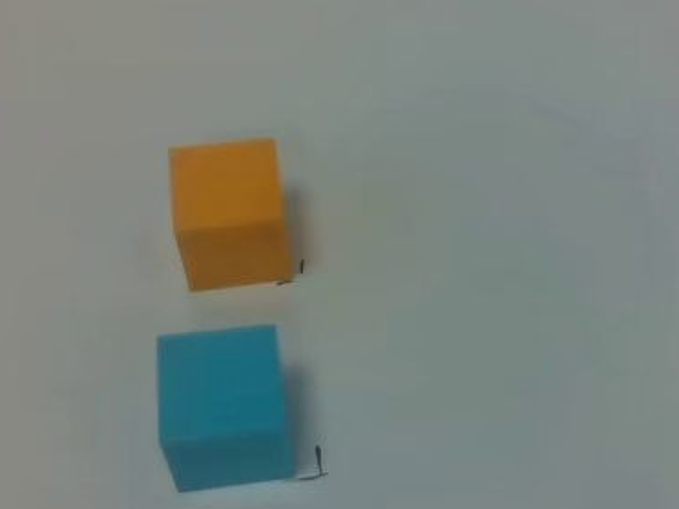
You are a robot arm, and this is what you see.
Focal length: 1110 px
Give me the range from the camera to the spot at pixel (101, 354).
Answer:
16.5 inches.
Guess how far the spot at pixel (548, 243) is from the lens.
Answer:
17.5 inches.
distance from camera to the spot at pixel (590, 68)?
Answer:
19.8 inches.
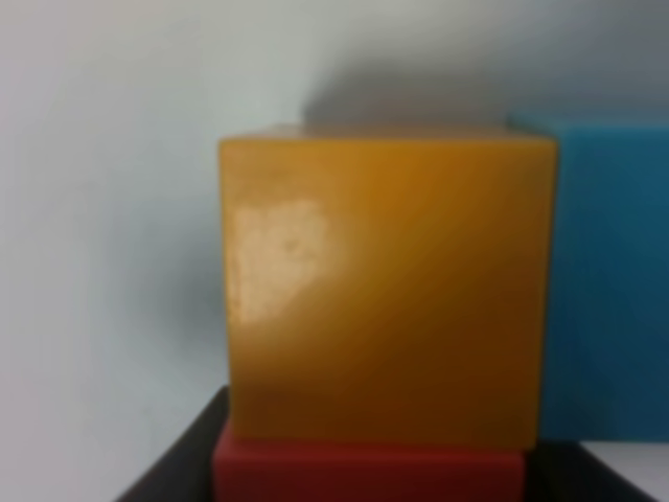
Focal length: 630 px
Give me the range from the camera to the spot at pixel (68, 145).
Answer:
5.5 inches.
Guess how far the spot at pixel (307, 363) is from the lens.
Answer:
3.3 inches.
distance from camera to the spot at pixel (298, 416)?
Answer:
3.4 inches.
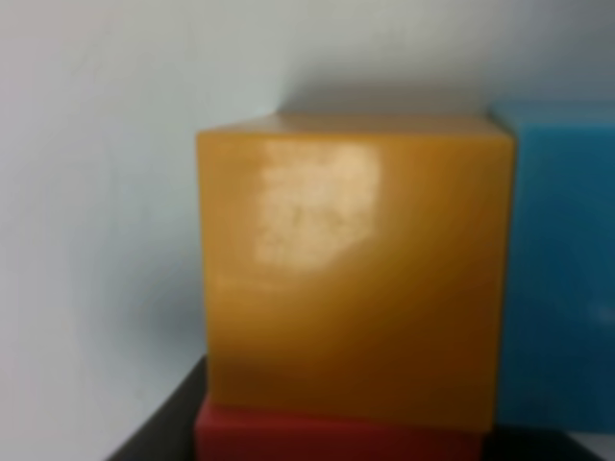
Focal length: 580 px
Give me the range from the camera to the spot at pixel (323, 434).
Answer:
3.3 inches.
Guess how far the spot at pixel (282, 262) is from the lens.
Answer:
3.1 inches.
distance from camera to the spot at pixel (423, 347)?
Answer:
3.2 inches.
